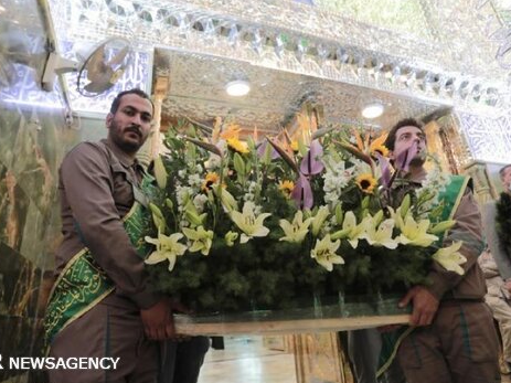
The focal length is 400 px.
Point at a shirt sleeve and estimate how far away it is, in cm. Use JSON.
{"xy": [103, 221], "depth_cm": 134.5}
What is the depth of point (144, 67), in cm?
333.2
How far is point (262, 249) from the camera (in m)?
1.275
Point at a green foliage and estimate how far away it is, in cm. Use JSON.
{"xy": [510, 222], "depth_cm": 288.9}
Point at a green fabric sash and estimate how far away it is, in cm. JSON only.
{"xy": [445, 215], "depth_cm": 162.1}
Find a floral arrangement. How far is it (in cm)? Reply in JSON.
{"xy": [288, 219], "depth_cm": 132.0}
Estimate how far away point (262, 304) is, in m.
1.233
